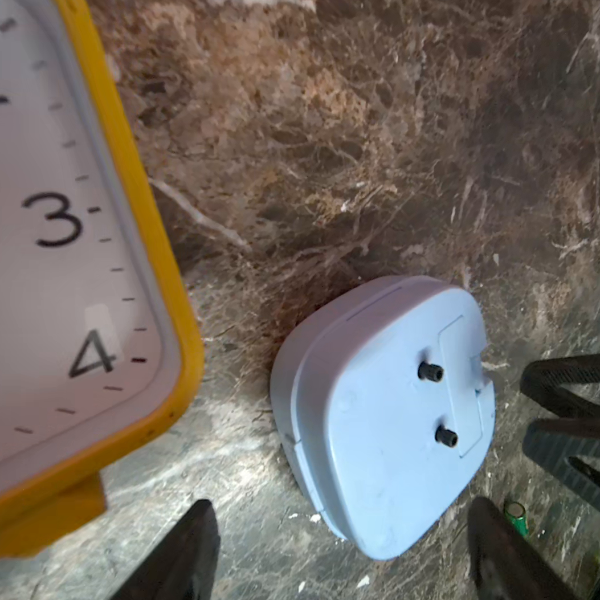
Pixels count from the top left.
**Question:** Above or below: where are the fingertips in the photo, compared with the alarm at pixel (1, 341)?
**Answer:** below

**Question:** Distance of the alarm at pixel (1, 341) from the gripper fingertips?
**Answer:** 8.3 cm

